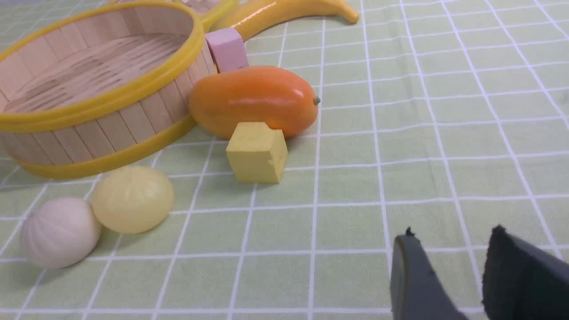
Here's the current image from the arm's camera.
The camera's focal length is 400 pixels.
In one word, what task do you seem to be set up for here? Sorting
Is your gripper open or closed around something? Your gripper is open, with nothing between its fingers.
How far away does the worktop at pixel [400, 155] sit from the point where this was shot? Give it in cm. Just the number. 30.5
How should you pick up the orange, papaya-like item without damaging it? Grip gently around its middle.
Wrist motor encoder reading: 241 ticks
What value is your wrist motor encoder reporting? Your wrist motor encoder reads 241 ticks.
